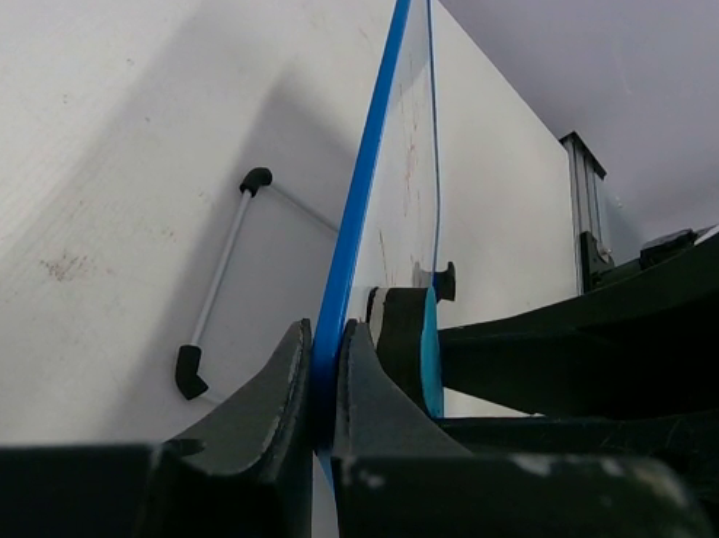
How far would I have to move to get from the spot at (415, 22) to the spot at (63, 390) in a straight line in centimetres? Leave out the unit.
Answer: 22.3
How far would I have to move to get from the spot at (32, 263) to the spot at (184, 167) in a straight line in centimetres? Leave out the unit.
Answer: 10.6
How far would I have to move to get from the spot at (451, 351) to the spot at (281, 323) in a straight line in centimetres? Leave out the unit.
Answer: 15.3
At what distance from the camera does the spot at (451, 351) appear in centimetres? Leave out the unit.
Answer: 19.6
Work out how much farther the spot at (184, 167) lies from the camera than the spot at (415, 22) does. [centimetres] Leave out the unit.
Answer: 6.1
